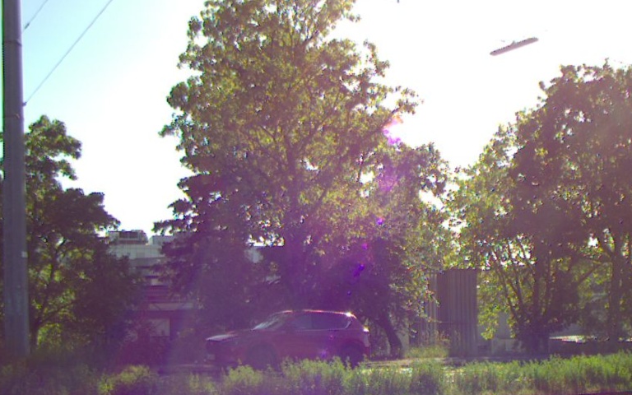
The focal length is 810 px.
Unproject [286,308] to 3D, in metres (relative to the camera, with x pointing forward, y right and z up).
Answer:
(34.38, -1.23, -4.57)

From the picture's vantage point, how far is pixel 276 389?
12236 mm

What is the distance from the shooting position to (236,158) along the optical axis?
27.8 meters

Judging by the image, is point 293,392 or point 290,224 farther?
point 290,224

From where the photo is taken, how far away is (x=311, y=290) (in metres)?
30.7

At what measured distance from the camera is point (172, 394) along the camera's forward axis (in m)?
11.1

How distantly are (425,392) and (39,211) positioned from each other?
16.9 m

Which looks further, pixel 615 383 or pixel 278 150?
pixel 278 150

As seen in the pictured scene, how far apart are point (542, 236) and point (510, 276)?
13.2m

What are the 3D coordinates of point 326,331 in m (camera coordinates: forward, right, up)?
(21.02, 0.27, -3.37)

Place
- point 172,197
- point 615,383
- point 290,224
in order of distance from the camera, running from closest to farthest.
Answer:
point 615,383 → point 290,224 → point 172,197

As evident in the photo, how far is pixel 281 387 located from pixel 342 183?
48.1ft

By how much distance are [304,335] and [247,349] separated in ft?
5.22

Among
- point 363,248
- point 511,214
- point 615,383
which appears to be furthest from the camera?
point 511,214

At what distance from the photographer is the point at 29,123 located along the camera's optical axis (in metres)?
24.5

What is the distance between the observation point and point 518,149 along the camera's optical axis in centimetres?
4390

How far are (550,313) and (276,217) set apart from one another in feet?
49.5

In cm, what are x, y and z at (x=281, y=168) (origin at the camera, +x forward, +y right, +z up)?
(2628, -108, 85)

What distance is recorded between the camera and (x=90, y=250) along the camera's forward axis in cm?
2796

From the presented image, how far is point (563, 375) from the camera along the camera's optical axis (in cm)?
1548

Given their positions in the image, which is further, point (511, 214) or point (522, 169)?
point (522, 169)

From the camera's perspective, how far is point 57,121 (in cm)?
2441

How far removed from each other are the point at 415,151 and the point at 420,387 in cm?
3074
